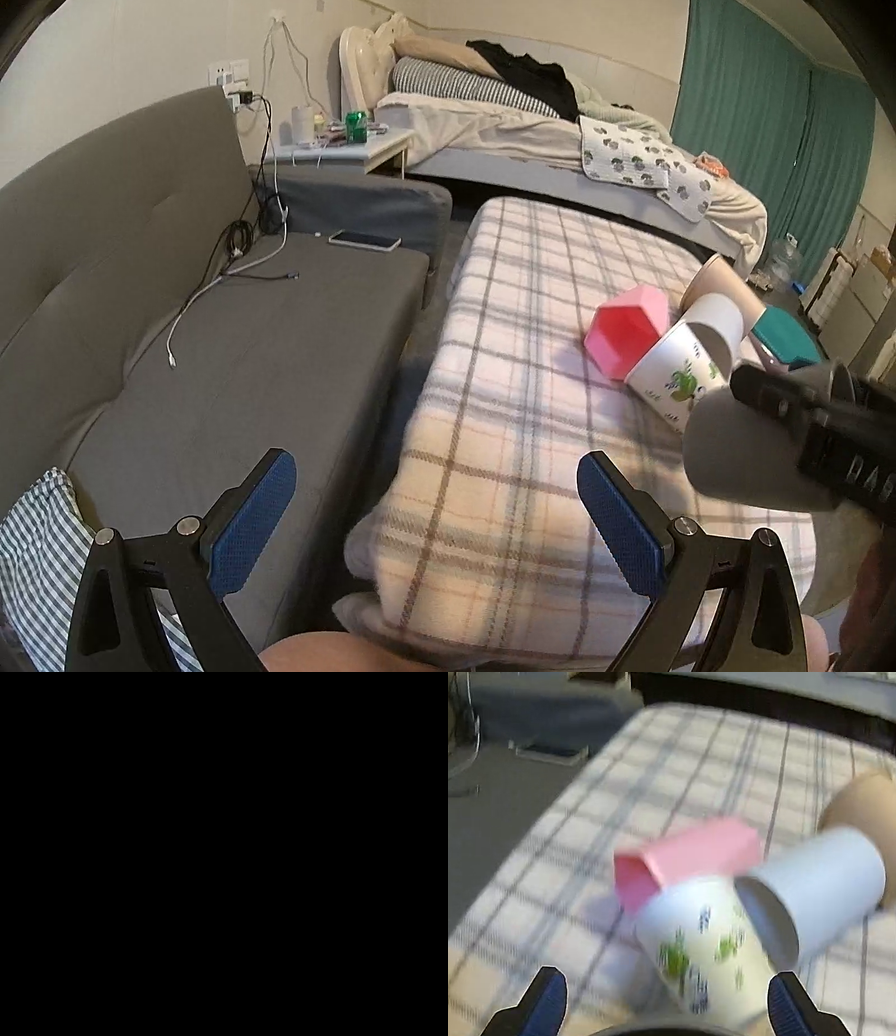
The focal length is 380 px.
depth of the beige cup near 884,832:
24.7 cm
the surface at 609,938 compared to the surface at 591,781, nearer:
the surface at 609,938
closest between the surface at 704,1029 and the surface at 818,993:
the surface at 704,1029
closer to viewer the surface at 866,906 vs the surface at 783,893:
the surface at 783,893
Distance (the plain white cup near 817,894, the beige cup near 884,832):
8.8 cm
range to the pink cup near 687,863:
22.8 cm
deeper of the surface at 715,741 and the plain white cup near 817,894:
the surface at 715,741
